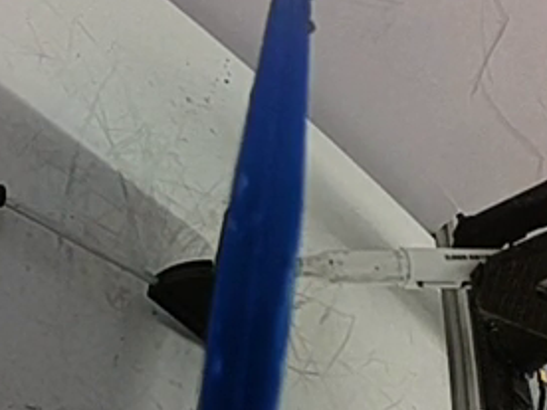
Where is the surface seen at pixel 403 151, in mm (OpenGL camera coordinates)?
(137, 57, -703)

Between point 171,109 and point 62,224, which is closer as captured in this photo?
point 62,224

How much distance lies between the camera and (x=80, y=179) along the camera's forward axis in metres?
0.366

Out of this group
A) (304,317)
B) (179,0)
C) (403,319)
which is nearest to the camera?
(304,317)

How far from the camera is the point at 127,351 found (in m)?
0.306

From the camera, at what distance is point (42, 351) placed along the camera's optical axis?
0.269 metres

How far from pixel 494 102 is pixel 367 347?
0.327m

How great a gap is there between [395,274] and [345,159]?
0.534 m

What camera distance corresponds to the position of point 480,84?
661 mm

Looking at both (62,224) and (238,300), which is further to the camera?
(62,224)

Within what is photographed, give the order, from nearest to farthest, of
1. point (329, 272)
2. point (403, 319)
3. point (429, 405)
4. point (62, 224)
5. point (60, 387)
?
point (329, 272) < point (60, 387) < point (62, 224) < point (429, 405) < point (403, 319)

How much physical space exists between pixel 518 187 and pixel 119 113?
455mm

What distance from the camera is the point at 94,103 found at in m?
0.429

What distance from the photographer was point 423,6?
0.637 m

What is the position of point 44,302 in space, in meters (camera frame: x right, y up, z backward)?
(-0.103, -0.043, -0.289)

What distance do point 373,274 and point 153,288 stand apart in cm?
19.5

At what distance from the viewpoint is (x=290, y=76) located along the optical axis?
2.99 inches

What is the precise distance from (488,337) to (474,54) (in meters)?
0.276

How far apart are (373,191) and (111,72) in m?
0.319

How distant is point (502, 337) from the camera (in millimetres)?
586

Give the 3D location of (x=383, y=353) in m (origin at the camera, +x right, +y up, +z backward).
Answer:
(0.081, -0.107, -0.480)

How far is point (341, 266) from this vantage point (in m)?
0.169

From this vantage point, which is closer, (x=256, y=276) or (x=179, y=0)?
(x=256, y=276)
